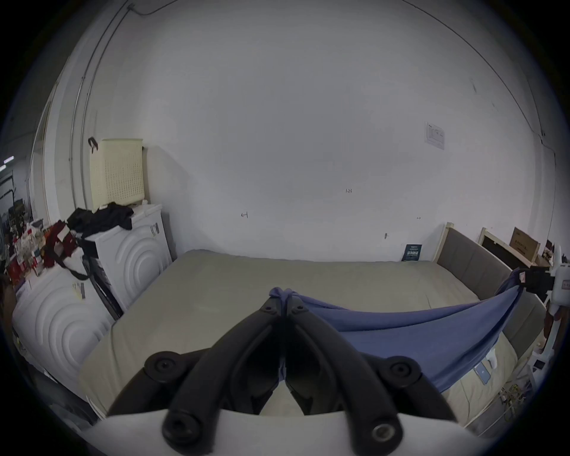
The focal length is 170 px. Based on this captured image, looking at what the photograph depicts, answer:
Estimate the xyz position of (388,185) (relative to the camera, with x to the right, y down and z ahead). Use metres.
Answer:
(0.658, -0.275, 0.928)

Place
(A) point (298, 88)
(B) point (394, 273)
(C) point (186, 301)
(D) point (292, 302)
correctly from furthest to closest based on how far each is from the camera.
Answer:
(B) point (394, 273)
(A) point (298, 88)
(C) point (186, 301)
(D) point (292, 302)

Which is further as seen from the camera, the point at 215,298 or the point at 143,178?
the point at 143,178

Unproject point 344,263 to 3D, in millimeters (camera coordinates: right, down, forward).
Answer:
(386, 227, 1035)

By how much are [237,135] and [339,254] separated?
3.325 ft

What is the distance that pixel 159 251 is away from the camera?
0.93 meters

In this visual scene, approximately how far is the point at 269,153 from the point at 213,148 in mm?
357

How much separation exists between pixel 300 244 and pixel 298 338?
3.373ft

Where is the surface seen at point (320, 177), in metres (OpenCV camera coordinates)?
(0.207, -0.301, 0.942)

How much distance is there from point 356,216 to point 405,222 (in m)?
0.40

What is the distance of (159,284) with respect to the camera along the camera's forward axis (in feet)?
2.30

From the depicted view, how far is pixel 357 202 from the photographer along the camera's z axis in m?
0.98

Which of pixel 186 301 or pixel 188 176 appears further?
pixel 188 176

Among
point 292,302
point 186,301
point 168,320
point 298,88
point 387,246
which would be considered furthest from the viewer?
point 387,246

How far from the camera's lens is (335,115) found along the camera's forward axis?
31.57 inches

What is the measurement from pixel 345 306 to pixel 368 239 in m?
0.55

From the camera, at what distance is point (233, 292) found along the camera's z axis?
29.39 inches

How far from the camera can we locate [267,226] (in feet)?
3.50

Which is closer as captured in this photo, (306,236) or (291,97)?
(291,97)

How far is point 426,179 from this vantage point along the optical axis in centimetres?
87.9

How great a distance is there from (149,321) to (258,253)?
2.607ft

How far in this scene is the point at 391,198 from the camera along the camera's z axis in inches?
37.62

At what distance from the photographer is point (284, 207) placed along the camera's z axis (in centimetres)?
101.9
